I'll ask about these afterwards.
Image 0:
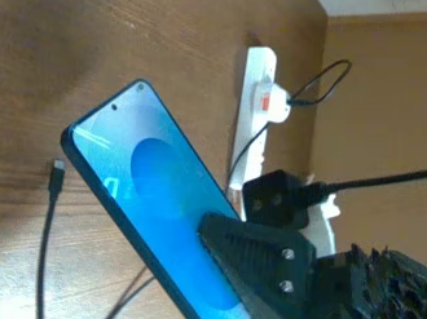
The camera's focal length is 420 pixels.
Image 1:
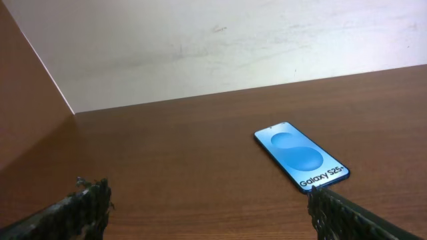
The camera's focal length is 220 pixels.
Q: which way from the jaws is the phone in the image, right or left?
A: right
